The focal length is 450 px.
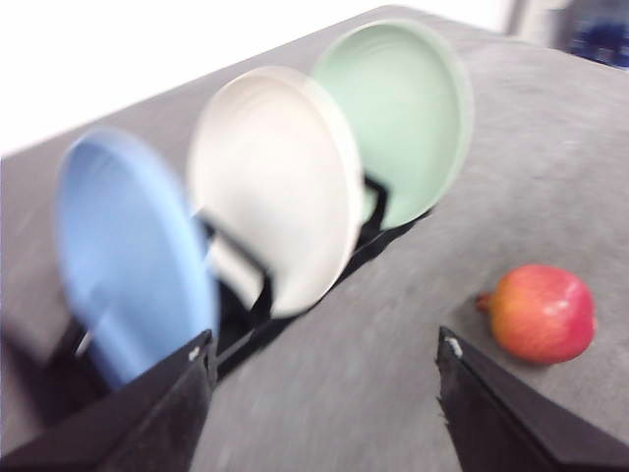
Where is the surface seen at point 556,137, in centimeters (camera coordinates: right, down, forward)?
(32.6, -14.0, 63.9)

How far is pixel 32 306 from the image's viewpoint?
0.438 meters

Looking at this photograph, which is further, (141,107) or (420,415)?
(141,107)

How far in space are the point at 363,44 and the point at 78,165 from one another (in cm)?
29.7

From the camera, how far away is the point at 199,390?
0.108 m

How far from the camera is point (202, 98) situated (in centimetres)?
72.3

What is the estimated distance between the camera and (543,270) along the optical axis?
1.213 feet

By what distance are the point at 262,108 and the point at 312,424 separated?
266mm

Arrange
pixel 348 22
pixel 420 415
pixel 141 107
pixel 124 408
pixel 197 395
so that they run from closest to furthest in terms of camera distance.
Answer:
pixel 124 408, pixel 197 395, pixel 420 415, pixel 141 107, pixel 348 22

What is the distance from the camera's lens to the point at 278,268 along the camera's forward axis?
404 millimetres

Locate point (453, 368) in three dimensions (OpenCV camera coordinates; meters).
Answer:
(0.030, 0.032, 0.108)

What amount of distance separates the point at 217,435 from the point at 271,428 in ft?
0.138

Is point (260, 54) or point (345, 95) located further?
point (260, 54)

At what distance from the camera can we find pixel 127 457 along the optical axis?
77 millimetres

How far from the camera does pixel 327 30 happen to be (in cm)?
91.9

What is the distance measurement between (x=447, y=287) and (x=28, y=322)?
1.332ft

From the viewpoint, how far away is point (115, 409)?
0.273 feet

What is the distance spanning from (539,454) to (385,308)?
35.9 centimetres

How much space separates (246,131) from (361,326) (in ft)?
0.690

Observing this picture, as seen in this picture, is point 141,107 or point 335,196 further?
point 141,107

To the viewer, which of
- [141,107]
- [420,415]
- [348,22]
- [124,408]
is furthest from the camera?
[348,22]

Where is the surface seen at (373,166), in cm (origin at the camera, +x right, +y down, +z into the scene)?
(5.2, -7.7, 49.8)

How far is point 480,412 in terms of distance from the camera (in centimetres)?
9.6
